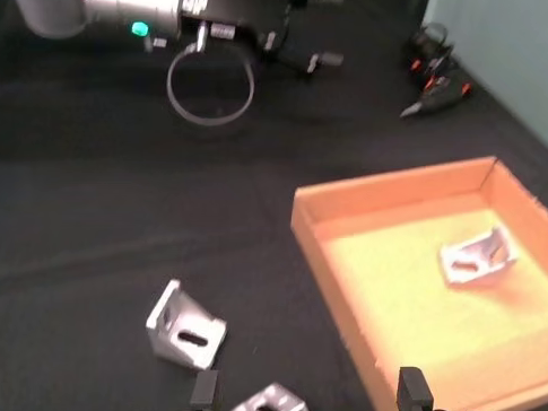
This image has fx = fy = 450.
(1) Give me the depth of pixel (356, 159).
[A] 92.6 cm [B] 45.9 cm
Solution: B
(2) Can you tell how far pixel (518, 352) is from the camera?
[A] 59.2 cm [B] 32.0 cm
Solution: B
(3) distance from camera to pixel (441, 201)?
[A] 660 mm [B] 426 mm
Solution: B
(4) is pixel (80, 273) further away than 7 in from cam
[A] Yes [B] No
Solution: A
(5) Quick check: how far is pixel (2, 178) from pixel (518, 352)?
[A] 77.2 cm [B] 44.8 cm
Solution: B
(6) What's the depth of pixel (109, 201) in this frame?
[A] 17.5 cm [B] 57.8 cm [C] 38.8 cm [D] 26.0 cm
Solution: C
